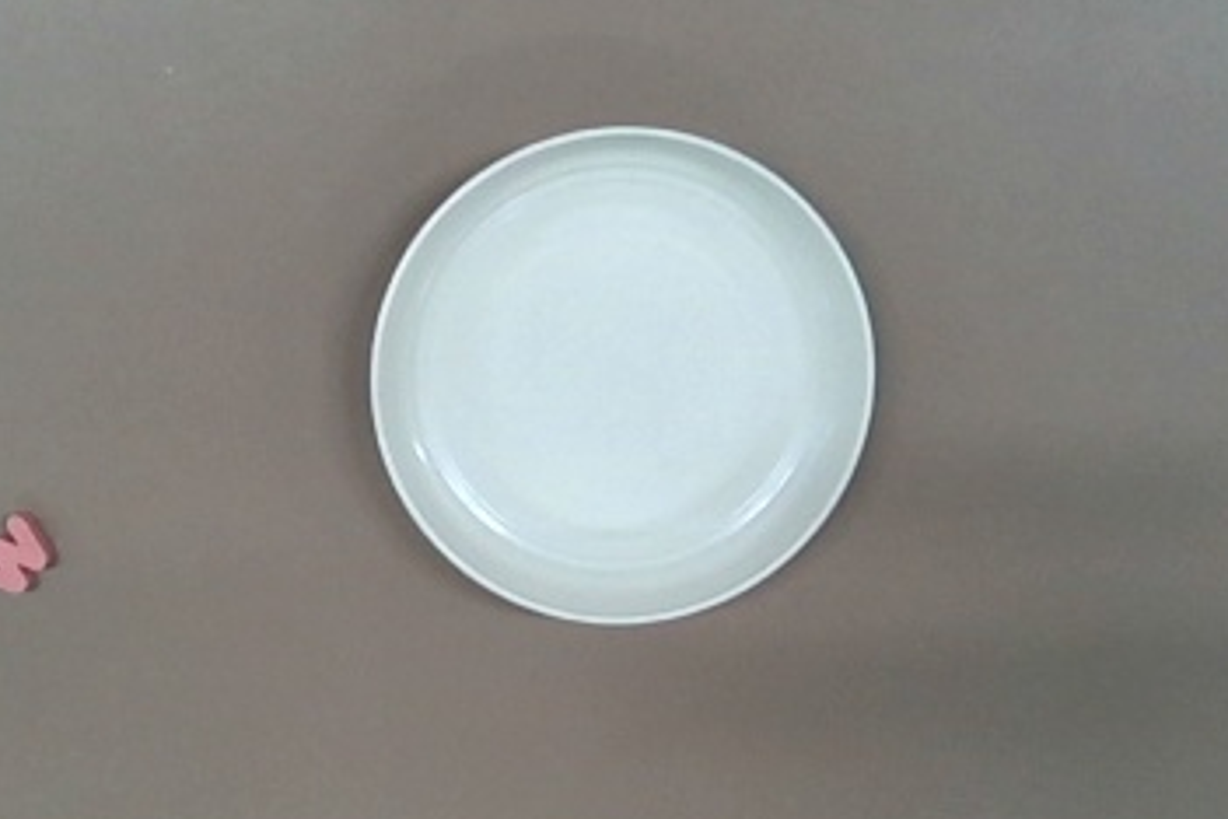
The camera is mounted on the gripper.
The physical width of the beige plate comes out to 7.9 inches.
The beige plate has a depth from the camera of 21.8 inches.
